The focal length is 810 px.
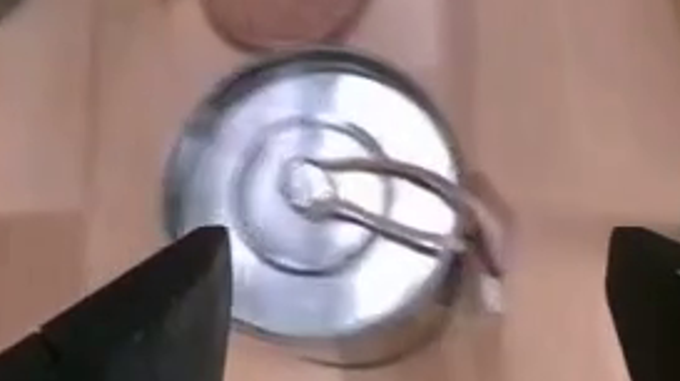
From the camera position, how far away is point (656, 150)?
0.279 m

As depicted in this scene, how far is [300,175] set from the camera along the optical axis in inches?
7.82

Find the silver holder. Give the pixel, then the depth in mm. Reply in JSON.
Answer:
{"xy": [315, 235], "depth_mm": 197}

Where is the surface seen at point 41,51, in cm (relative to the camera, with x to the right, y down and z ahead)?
(-12.1, -5.7, 32.5)

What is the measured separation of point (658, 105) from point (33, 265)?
0.233 m

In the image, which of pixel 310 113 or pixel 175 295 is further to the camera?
pixel 310 113

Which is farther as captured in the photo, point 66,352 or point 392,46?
point 392,46

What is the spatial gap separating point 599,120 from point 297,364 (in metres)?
0.135

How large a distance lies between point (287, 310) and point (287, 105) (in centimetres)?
5.0

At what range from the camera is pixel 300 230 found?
198 mm

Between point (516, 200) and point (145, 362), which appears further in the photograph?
point (516, 200)

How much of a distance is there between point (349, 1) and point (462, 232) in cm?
14.1

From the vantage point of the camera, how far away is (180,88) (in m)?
0.310

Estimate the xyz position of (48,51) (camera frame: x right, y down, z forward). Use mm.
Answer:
(-118, -57, 325)

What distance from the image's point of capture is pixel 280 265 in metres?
0.198

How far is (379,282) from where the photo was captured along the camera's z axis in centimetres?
19.6

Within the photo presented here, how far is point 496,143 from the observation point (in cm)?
28.8

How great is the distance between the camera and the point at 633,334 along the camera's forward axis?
0.100m
